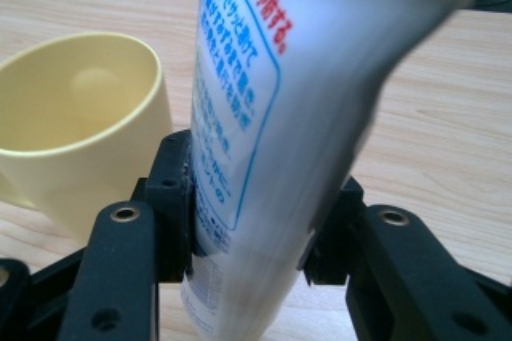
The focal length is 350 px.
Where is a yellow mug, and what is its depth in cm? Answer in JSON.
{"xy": [63, 117], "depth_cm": 20.1}
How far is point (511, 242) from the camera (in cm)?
19.0
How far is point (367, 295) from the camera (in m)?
0.072
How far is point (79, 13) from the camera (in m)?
0.427
